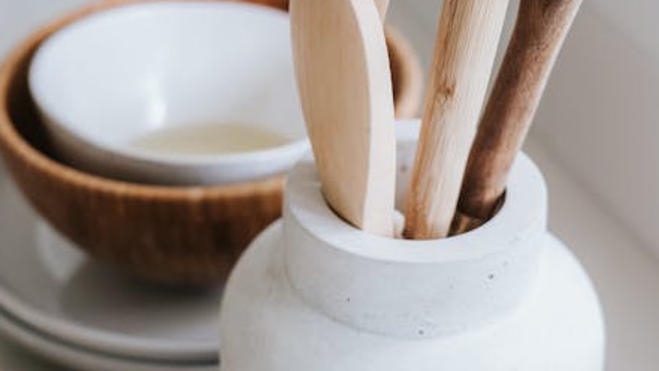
Measure the straight-line distance from the wooden bowl at x=138, y=207 to the white ceramic bowl at x=169, y=90. -> ~154 mm
Of the two, the white ceramic bowl at x=169, y=90 and the wooden bowl at x=138, y=207, which one is farther back? -> the white ceramic bowl
